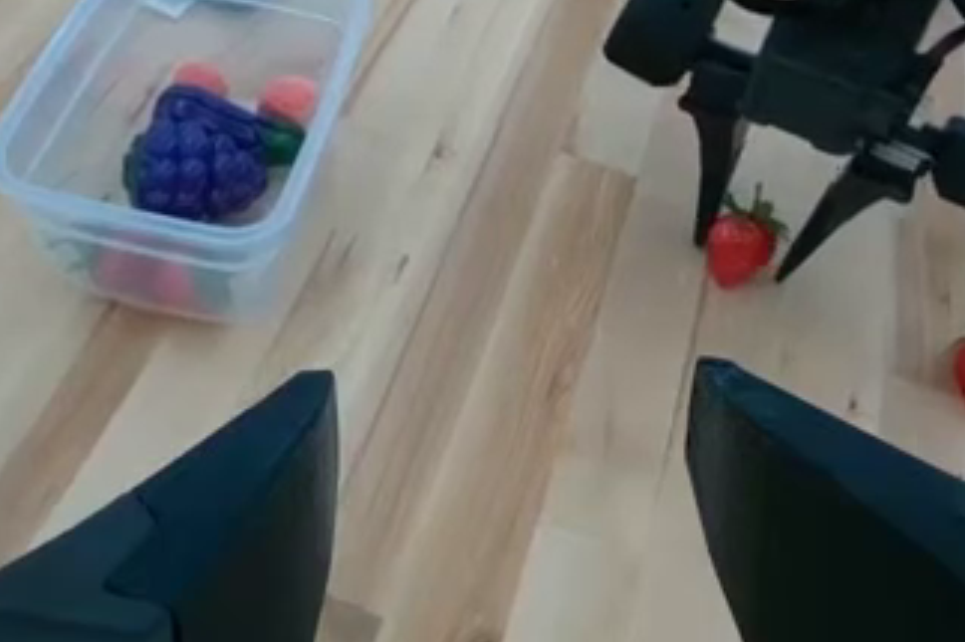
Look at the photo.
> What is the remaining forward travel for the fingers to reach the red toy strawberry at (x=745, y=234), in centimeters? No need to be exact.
34 centimeters
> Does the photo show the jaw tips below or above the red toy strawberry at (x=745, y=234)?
Below
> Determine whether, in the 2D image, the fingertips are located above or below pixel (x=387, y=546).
Above
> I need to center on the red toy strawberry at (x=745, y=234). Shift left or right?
Right
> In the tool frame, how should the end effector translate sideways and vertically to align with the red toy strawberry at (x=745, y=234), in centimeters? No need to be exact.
Right by 14 centimeters; down by 10 centimeters
